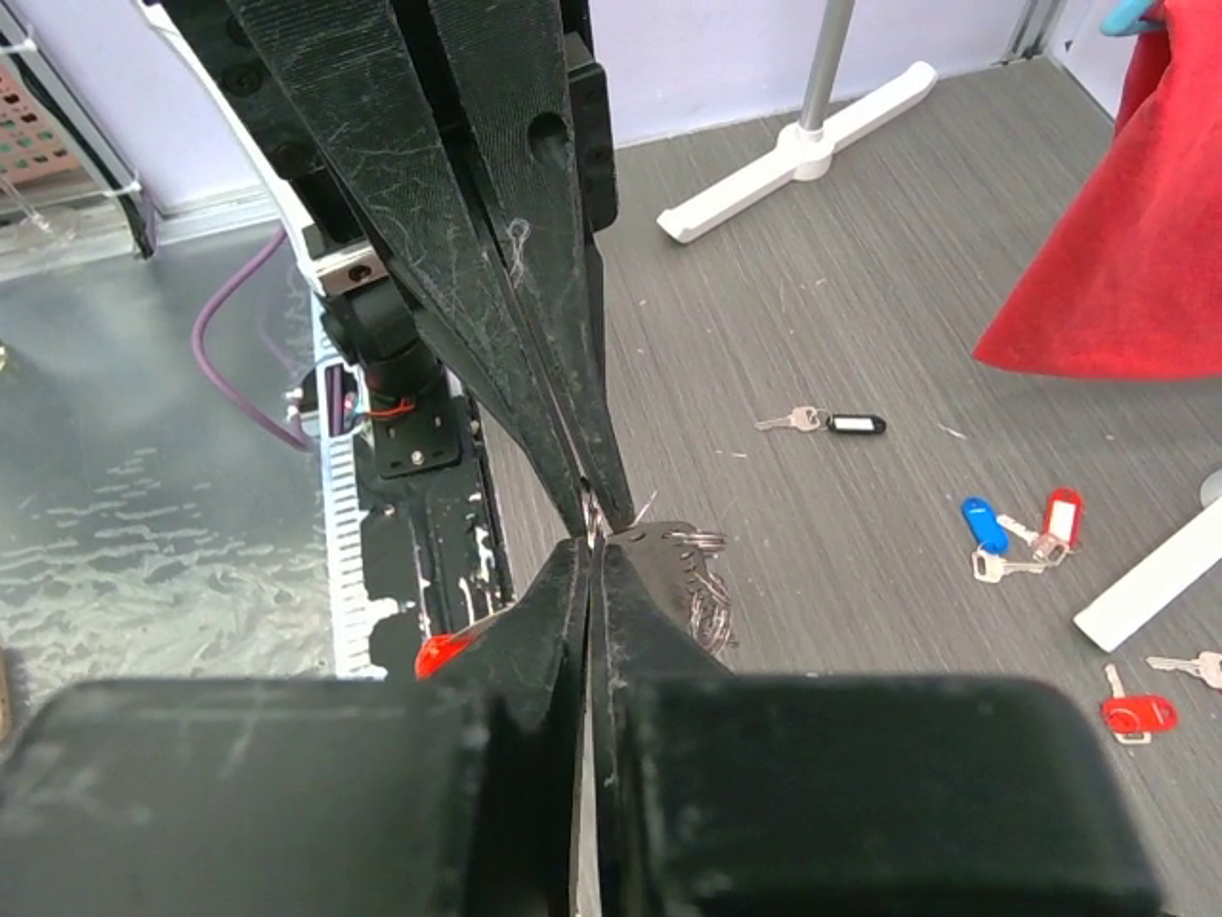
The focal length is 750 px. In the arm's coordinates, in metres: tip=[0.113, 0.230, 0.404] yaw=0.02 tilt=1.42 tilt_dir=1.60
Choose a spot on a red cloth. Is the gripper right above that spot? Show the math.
Red cloth: pixel (1117, 300)
Going straight down, the gripper lands at: (629, 807)
Gap right in the image ≈ 0.288 m
Gap up in the image ≈ 0.239 m
Image right, in the arm's axes = (cos(yaw), sin(yaw)) = (cos(0.02), sin(0.02)) = (1.000, 0.020)
Image up, in the arm's axes = (-sin(yaw), cos(yaw)) = (-0.020, 1.000)
Move = gap right × image right + gap up × image up = 0.288 × (1.000, 0.020) + 0.239 × (-0.020, 1.000) = (0.283, 0.245) m
New position = tip + move = (0.113, 0.230) + (0.283, 0.245) = (0.396, 0.475) m
Distance to move = √(0.283² + 0.245²) = 0.374 m
Lined up (within 0.02 m)? 0.374 ≥ 0.02, so no
